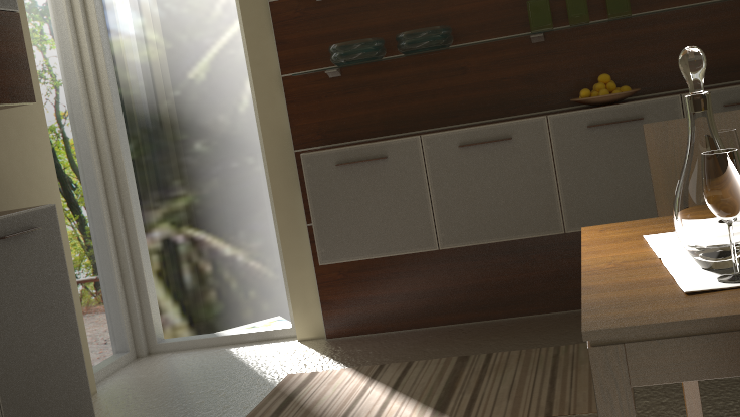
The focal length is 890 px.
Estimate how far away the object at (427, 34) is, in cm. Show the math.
Opposite edges: (396, 40), (451, 31)
Physical size ≈ 28.0 cm
Size in pixels = √((451 − 396)² + (40 − 31)²) = 56 px
Distance = focal length × physical size / size in pixels = 890 × 28.0 / 56 = 445.0 cm
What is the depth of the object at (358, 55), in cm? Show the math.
Opposite edges: (331, 56), (384, 56)
Physical size ≈ 26.9 cm
Size in pixels = 384 − 331 = 53 px
Distance = focal length × physical size / size in pixels = 890 × 26.9 / 53 = 451.7 cm
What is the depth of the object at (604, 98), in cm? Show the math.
Opposite edges: (570, 101), (637, 90)
Physical size ≈ 32.9 cm
Size in pixels = √((637 − 570)² + (101 − 90)²) = 68 px
Distance = focal length × physical size / size in pixels = 890 × 32.9 / 68 = 430.6 cm
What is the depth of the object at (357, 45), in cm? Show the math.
Opposite edges: (330, 47), (384, 45)
Physical size ≈ 27.6 cm
Size in pixels = √((384 − 330)² + (47 − 45)²) = 54 px
Distance = focal length × physical size / size in pixels = 890 × 27.6 / 54 = 454.9 cm
